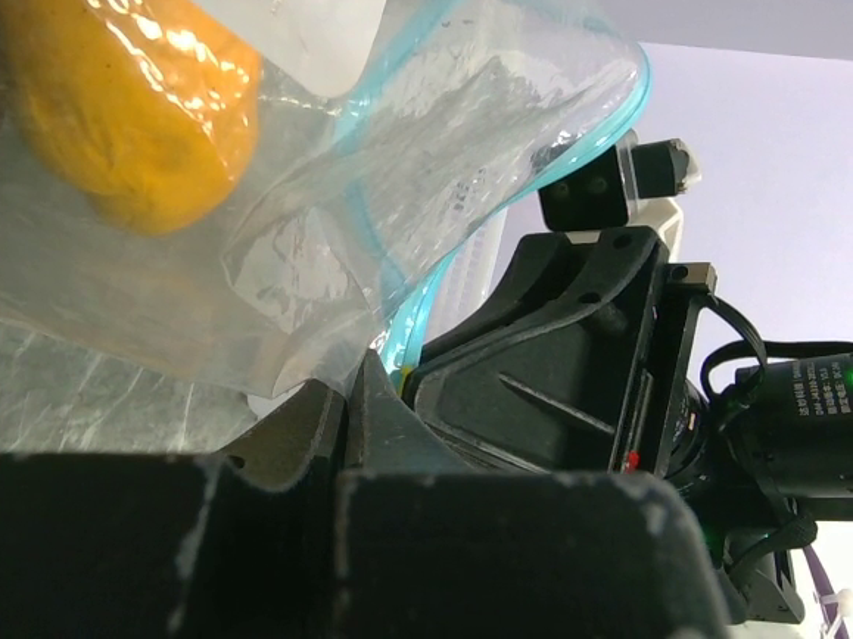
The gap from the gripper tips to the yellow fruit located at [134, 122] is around 7.5 cm.
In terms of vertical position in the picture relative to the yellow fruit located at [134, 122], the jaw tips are further down.
